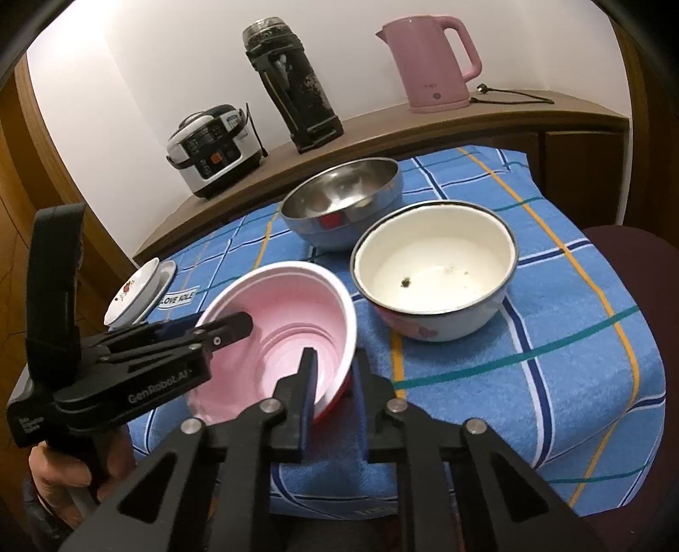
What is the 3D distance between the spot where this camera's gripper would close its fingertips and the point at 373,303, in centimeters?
3.7

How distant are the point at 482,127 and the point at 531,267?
1.131 feet

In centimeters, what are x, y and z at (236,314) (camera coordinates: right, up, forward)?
(-6.4, -1.6, 16.8)

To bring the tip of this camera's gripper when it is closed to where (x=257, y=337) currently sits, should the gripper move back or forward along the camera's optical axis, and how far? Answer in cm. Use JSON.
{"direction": "forward", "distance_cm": 5.7}

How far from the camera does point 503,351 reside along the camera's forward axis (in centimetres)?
12.6

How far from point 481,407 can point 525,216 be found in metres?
0.190

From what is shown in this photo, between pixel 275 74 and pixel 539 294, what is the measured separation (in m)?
0.534

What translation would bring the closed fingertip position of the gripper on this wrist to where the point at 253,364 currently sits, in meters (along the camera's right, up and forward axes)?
(-0.058, -0.018, 0.051)

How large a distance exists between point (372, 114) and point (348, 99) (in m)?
0.105

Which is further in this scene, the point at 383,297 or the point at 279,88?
the point at 279,88

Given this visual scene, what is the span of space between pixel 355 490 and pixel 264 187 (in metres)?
0.488

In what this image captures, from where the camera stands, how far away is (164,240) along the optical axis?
22.15 inches

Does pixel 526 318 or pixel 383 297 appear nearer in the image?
pixel 526 318

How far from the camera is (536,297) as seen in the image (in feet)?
0.449

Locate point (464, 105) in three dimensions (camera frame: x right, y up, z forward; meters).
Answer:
(0.280, 0.388, 0.390)

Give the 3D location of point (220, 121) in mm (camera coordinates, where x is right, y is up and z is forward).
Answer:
(-250, 384, 461)

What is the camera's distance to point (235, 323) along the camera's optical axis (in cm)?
16.4

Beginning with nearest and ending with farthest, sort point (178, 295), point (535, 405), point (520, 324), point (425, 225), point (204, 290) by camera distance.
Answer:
point (535, 405), point (520, 324), point (425, 225), point (204, 290), point (178, 295)

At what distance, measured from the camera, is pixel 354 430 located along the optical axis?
0.133 metres

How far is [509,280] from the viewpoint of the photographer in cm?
10.8

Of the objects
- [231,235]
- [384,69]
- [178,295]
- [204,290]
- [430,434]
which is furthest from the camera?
[384,69]

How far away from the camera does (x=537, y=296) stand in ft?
0.449

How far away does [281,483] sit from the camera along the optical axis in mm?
125

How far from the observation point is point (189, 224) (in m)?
0.527

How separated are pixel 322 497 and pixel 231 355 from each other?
114mm

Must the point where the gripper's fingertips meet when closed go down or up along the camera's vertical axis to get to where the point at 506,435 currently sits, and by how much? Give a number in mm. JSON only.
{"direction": "down", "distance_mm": 37}

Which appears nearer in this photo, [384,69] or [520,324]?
[520,324]
